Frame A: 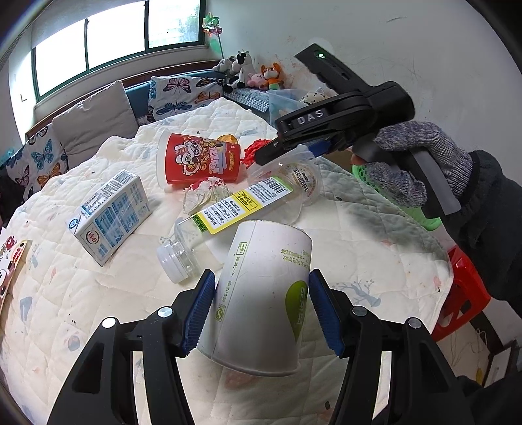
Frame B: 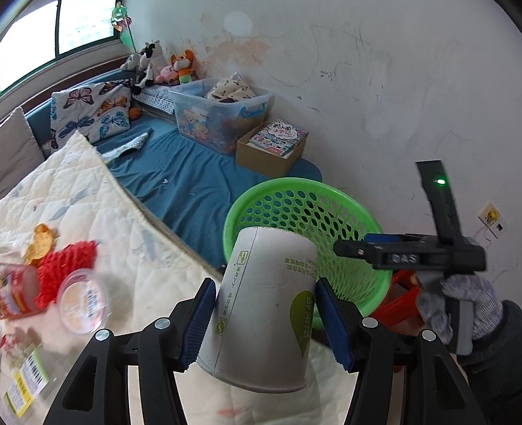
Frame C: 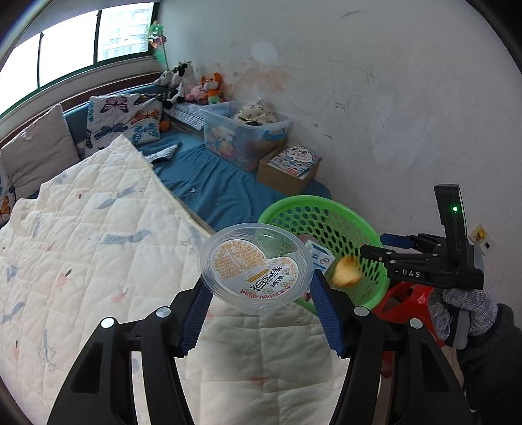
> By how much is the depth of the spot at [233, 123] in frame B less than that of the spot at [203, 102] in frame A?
45.6 cm
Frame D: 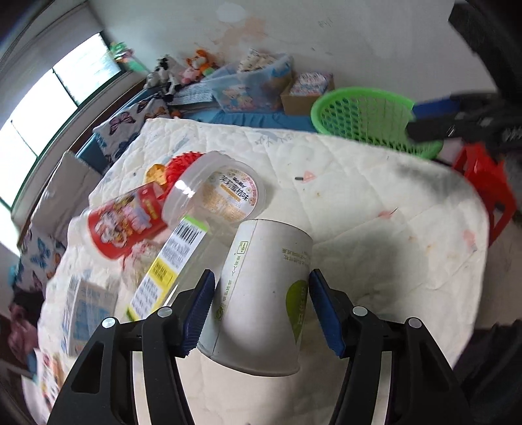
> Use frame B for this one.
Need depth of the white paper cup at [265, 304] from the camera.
9.3 cm
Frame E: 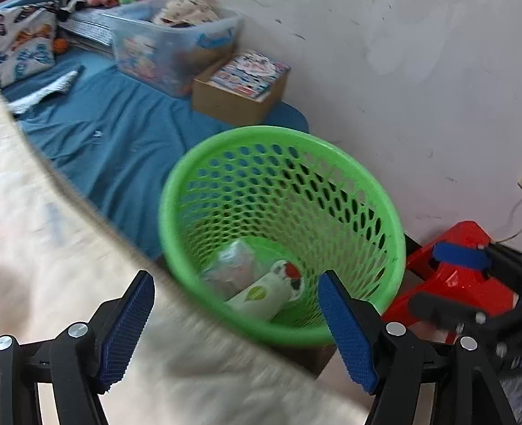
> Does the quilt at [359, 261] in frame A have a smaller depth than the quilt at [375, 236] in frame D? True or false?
false
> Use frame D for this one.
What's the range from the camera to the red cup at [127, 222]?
19.4 cm
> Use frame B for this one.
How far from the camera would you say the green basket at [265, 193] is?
37.3 cm
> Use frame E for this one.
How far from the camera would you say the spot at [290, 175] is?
40.5 cm
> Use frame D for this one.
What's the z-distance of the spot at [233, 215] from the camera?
20.0 cm
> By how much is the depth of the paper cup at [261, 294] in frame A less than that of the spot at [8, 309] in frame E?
3.4 cm
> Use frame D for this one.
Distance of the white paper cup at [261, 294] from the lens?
9.6 cm
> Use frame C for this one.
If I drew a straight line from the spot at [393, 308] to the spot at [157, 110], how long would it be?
181.7 cm
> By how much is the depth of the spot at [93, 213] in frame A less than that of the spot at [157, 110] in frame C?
101.2 cm
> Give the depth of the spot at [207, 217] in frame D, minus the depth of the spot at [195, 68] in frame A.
-127.9 cm
